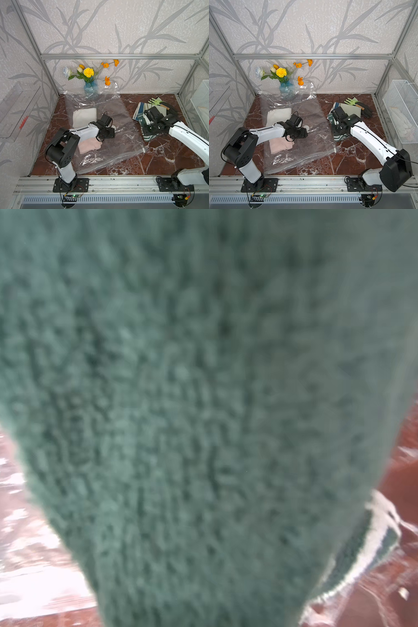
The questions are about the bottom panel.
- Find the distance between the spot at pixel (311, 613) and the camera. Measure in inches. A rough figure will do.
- The z-distance from the camera to the spot at pixel (311, 613) is 10 in.
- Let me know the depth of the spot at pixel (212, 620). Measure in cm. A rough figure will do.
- The spot at pixel (212, 620) appears at a camera distance of 6 cm.
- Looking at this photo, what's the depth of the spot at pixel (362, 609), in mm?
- The spot at pixel (362, 609) lies at roughly 247 mm from the camera.
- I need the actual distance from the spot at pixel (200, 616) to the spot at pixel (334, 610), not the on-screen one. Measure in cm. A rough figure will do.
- The real-world distance between the spot at pixel (200, 616) and the spot at pixel (334, 610) is approximately 24 cm.
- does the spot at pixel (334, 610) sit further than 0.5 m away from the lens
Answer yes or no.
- no
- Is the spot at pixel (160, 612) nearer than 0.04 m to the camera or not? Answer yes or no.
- no
